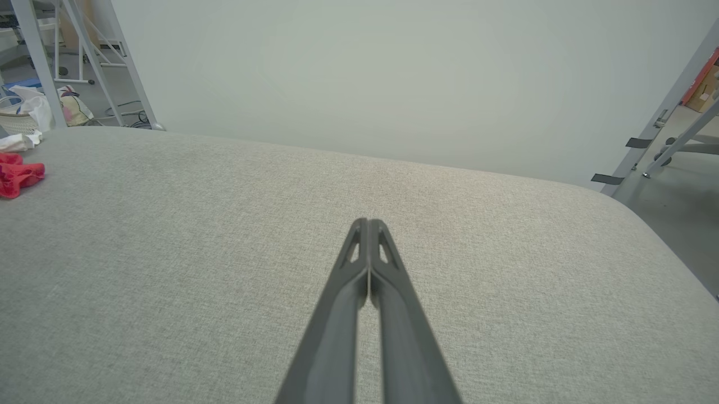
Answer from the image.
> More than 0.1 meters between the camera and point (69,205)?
yes
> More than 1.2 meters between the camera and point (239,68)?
no
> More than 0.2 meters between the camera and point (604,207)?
yes
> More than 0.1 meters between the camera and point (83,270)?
yes
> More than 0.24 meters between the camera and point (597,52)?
yes
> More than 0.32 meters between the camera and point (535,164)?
yes
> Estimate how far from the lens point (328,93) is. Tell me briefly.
Along the camera's viewing axis, point (328,93) is 0.623 meters out.
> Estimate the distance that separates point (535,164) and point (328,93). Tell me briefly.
Between point (535,164) and point (328,93), the distance is 0.500 meters.
